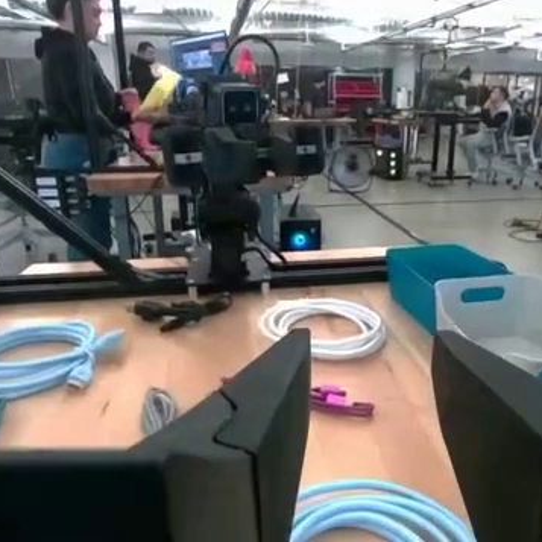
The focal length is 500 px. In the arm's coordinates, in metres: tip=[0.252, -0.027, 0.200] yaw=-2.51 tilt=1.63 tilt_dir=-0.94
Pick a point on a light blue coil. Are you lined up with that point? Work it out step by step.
Light blue coil: at (398, 513)
Spot straight below the gripper: below the image
Error right in the image ≈ 0.035 m
Error up in the image ≈ 0.173 m
Image right, in the arm's axes = (cos(yaw), sin(yaw)) = (cos(-2.51), sin(-2.51)) = (-0.807, -0.590)
Image up, in the arm's axes = (-sin(yaw), cos(yaw)) = (0.590, -0.807)
Move = error right · image right + error up · image up = 0.035 · (-0.807, -0.590) + 0.173 · (0.590, -0.807) = (0.074, -0.160) m
Goal = tip + move = (0.252, -0.027) + (0.074, -0.160) = (0.326, -0.187) m
Distance to move = √(0.074² + (-0.160)²) = 0.176 m
Lined up (within 0.02 m)? 0.176 ≥ 0.02, so no
